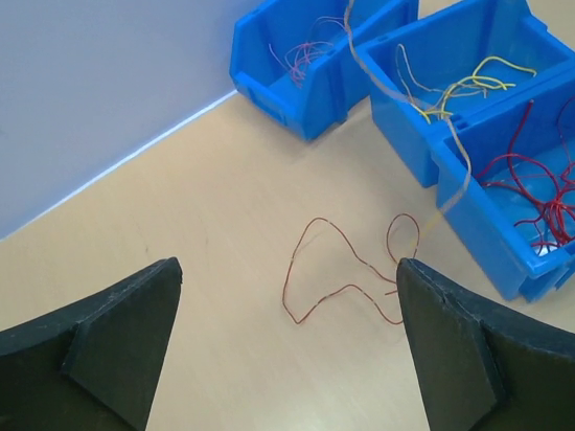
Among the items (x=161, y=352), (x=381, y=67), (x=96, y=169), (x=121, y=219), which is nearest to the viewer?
(x=161, y=352)

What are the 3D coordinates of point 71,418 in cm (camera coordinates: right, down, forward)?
(-4.3, 4.1, 8.2)

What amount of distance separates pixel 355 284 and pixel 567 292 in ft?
0.660

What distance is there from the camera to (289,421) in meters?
0.377

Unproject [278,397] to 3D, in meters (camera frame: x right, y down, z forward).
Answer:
(-0.008, 0.174, 0.390)

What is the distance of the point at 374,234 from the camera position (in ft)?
1.483

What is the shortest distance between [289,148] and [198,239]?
0.549 feet

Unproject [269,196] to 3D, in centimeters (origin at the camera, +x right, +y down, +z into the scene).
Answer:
(-2.2, -2.4, 51.2)

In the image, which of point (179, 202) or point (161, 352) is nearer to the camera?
point (161, 352)

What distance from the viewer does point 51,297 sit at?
0.512 metres

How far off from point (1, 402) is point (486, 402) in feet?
0.278

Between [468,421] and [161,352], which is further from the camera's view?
[161,352]

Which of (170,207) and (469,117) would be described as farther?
(170,207)

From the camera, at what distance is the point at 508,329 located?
79mm

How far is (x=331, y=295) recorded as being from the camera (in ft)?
1.407

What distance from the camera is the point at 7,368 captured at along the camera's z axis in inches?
2.58

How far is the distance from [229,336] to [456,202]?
26.8cm

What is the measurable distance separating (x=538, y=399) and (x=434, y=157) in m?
0.332

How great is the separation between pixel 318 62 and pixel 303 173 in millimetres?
134

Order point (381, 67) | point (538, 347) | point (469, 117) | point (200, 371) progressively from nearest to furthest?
point (538, 347) → point (469, 117) → point (200, 371) → point (381, 67)

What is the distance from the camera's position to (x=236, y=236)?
49.4cm

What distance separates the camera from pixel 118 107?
553 millimetres

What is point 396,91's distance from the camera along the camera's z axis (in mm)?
404
